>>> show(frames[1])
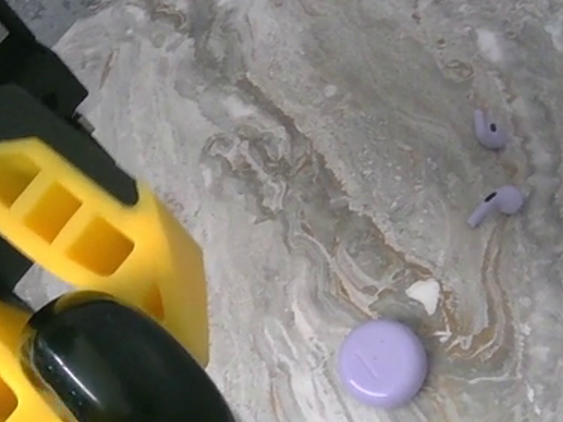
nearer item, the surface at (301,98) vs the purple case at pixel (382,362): The purple case at pixel (382,362).
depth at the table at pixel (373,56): 44.5 centimeters.
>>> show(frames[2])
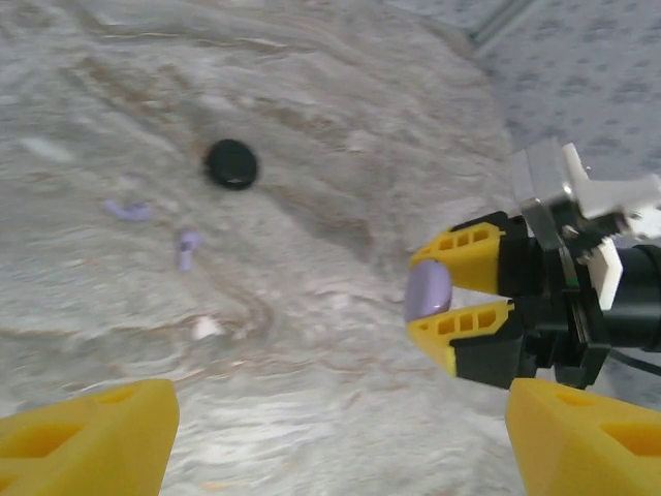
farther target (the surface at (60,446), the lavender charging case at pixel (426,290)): The lavender charging case at pixel (426,290).
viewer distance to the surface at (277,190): 40.1 centimeters.
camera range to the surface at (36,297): 26.8 centimeters.
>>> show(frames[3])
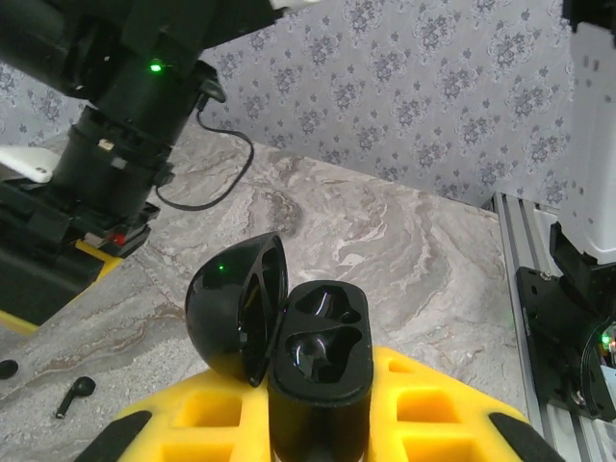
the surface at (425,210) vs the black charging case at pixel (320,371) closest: The black charging case at pixel (320,371).
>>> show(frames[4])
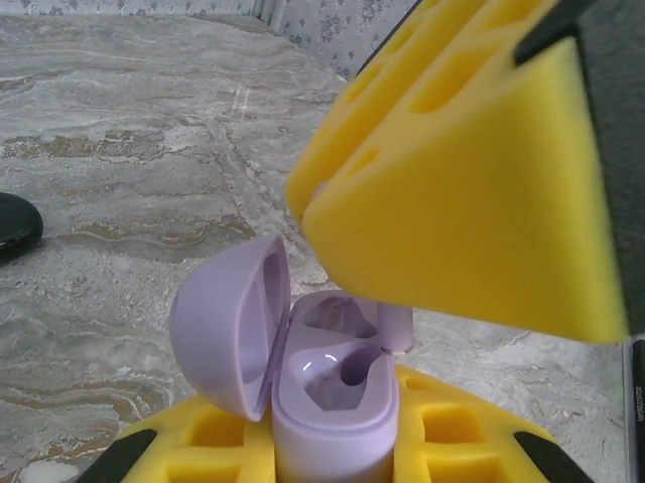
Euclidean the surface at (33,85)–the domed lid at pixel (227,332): 41.1 centimeters.
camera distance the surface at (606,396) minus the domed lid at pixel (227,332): 30.0 centimeters.
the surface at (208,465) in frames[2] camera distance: 29.1 centimeters.
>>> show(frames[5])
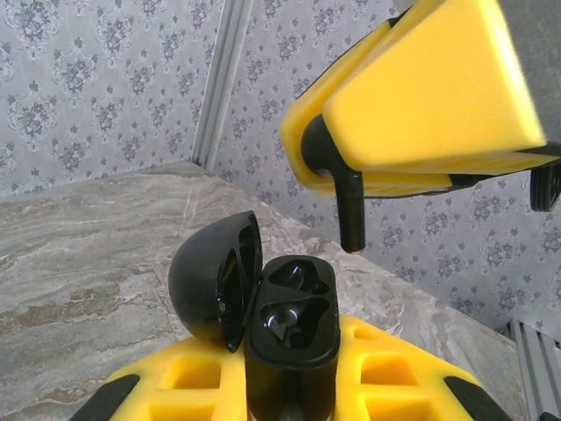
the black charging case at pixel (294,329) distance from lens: 7.9 centimeters.
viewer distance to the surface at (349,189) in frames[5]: 7.5 centimeters.
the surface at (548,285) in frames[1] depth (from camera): 31.8 centimeters.
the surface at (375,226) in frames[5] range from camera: 69.9 centimeters.
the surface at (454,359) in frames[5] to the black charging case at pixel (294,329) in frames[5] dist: 48.9 centimeters.
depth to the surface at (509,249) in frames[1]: 33.6 centimeters.
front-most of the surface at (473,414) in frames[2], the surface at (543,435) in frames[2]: The surface at (543,435) in frames[2].
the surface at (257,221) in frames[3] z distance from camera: 51.1 centimeters.
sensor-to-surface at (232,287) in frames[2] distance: 34.5 centimeters.
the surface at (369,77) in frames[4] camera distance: 8.0 centimeters.
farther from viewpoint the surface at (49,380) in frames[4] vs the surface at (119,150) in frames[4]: The surface at (119,150) in frames[4].
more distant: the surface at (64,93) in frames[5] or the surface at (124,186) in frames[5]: The surface at (124,186) in frames[5].
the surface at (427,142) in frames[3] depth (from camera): 67.8 centimeters.
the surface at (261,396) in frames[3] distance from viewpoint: 6.8 centimeters.
